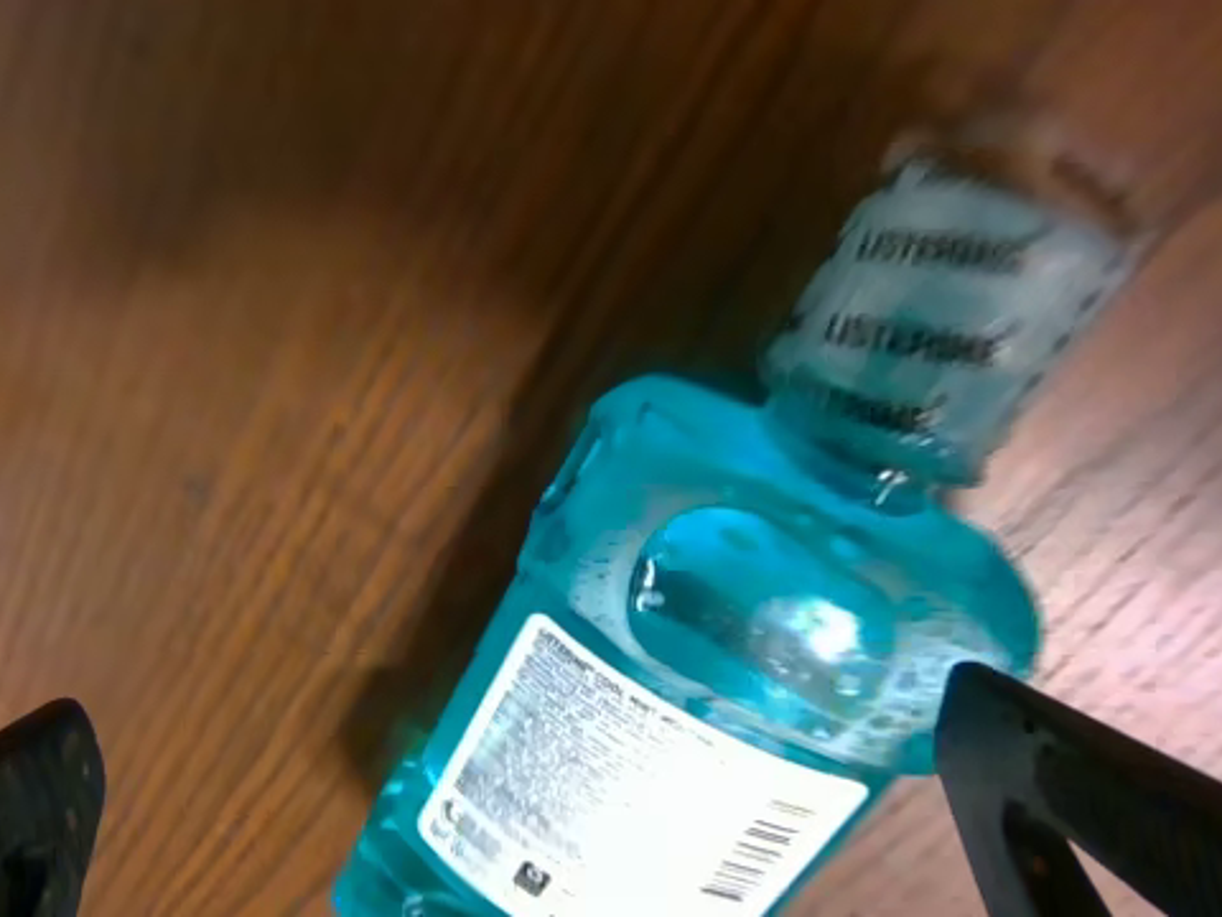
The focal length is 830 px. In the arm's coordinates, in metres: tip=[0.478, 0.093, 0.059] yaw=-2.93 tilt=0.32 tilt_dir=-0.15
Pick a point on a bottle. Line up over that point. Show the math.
Bottle: pixel (754, 594)
Spot straight below the gripper: (566, 609)
Offset right in the picture ~ 0.027 m
Offset up in the picture ~ 0.007 m
Picture right, in the arm's axes = (cos(yaw), sin(yaw)) = (cos(-2.93), sin(-2.93)) = (-0.978, -0.210)
Picture up, in the arm's axes = (-sin(yaw), cos(yaw)) = (0.210, -0.978)
Move = offset right * picture right + offset up * picture up = 0.027 * (-0.978, -0.210) + 0.007 * (0.210, -0.978) = (-0.025, -0.013) m
Goal = tip + move = (0.478, 0.093) + (-0.025, -0.013) = (0.453, 0.080) m
Length of the move = sqrt((-0.025)**2 + (-0.013)**2) = 0.028 m
Lined up already (within 0.02 m)? 0.028 >= 0.02, so no
